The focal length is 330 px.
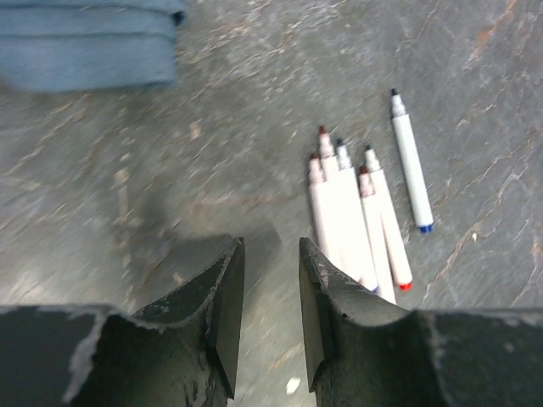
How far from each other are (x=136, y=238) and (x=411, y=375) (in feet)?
0.41

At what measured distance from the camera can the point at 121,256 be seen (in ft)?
0.44

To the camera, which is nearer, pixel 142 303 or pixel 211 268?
pixel 211 268

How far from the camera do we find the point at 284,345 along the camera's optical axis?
16.5cm

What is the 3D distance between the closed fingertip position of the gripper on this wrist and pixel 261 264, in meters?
0.02

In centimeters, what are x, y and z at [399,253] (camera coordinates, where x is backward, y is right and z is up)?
(-18.7, 6.9, -2.9)

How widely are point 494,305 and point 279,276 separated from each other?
0.570 feet

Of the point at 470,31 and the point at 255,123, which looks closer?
the point at 255,123

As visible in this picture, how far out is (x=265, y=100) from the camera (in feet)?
0.53

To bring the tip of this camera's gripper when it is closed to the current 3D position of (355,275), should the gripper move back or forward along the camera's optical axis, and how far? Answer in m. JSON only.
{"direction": "forward", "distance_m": 0.027}

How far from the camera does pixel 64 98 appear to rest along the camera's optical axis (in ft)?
0.42

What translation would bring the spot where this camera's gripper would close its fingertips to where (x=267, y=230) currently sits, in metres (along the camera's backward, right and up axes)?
(-0.013, -0.002, 0.006)

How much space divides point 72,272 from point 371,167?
150 millimetres

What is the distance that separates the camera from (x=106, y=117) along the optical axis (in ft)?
0.44

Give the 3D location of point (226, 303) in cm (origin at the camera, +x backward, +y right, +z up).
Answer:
(-8.8, -1.3, -2.7)

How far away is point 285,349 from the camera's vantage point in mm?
165

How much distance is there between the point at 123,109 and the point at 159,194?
1.49 inches

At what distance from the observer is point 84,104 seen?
0.426ft

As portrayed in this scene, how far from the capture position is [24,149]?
122mm

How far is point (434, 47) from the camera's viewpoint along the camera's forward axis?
0.21 m

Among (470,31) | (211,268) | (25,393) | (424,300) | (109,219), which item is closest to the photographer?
(25,393)

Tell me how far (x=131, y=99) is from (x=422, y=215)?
166 mm

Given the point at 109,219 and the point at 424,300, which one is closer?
the point at 109,219

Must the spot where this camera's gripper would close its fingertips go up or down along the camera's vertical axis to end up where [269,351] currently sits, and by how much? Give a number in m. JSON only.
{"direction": "down", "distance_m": 0.054}

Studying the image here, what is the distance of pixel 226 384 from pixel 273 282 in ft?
0.26

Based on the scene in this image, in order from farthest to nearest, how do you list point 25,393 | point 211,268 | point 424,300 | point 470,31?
point 470,31 > point 424,300 > point 211,268 > point 25,393

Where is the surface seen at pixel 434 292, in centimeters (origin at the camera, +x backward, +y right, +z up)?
(-21.0, 10.1, -5.7)
